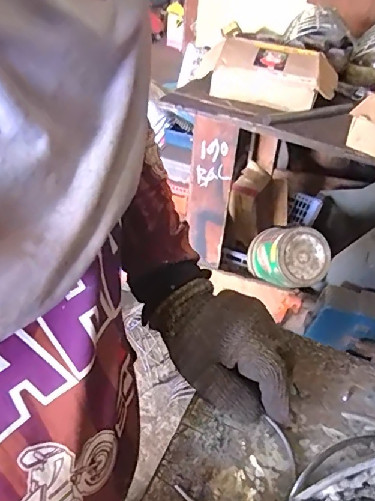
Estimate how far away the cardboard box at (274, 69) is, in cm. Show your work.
Edges: (200, 63), (336, 88)
Physical span ≈ 36.6 cm
Span in the image = √((336 − 200)² + (88 − 63)²) = 138 px
Focal length ≈ 460 px
Depth = focal length × physical span ÷ span in the image = 460 × 36.6 ÷ 138 = 122.0 cm
